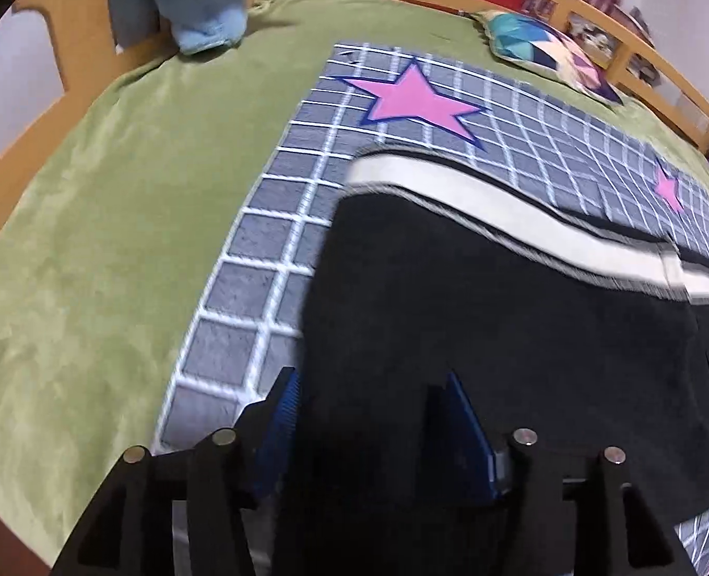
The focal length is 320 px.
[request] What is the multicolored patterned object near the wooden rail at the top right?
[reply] It looks like a cushion with a colorful geometric pattern.
[request] Is distance camera to the black pants at pixel <510, 326> smaller than 9.1 inches?
[reply] yes
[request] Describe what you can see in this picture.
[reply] Two black gripper fingers are over a black garment with a white waistband, which lies on a grey checked cloth with pink stars on a green-covered bed with wooden rails.
